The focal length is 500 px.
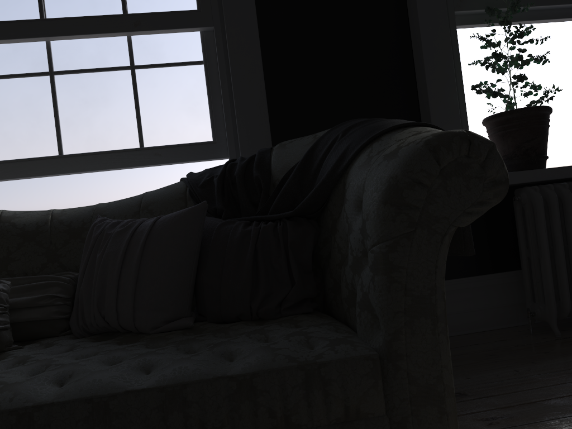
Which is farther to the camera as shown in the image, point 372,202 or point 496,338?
point 496,338

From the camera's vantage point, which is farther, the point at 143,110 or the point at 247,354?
the point at 143,110

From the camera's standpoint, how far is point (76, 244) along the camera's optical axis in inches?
80.6

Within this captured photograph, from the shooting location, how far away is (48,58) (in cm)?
267

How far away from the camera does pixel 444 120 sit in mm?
2856

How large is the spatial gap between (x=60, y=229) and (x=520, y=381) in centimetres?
203

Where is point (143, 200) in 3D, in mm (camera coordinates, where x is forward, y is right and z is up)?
(2171, -626, 103)

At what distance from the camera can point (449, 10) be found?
115 inches

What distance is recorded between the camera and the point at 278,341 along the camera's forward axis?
134 cm

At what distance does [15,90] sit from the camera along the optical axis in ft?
8.72

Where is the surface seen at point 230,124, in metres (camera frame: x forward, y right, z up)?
(2.72, -0.31, 0.55)

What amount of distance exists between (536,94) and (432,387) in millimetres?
2264

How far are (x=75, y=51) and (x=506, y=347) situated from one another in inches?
110

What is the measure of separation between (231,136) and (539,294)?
75.5 inches

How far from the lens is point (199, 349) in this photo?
4.58ft

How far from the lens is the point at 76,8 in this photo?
2.66 m

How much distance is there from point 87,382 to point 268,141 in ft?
5.88

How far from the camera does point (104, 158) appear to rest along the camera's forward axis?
268cm

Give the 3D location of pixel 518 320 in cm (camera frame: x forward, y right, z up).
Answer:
(299, 140, -58)

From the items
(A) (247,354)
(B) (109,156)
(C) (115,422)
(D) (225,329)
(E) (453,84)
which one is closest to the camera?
(C) (115,422)

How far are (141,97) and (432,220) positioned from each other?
2.04 meters

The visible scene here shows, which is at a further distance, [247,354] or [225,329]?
[225,329]

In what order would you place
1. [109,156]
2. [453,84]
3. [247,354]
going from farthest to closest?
[453,84], [109,156], [247,354]
